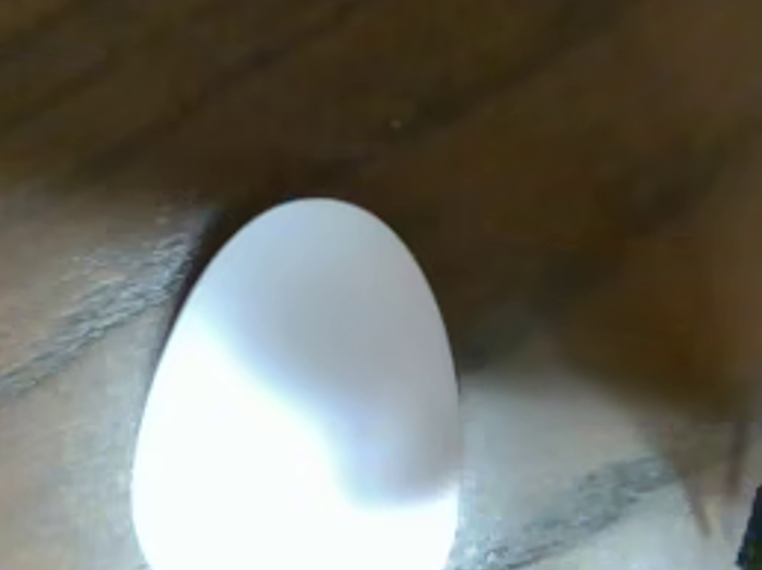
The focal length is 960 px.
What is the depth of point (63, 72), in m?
0.093
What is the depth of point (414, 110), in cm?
9.1
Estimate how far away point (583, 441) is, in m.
0.100
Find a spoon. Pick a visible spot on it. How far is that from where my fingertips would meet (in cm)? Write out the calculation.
Where the fingertips would meet: pixel (284, 545), depth ≈ 9.5 cm
Spoon: pixel (299, 432), depth ≈ 9.8 cm
Forward = object depth - fingertip depth = 9.8 - 9.5 = 0.3 cm
Right of the fingertips ≈ 0.2 cm
Down from the fingertips ≈ -1.1 cm
Straight-line distance = √(forward² + right² + down²) = √(0.3² + 0.2² + (-1.1)²) = 1.2 cm
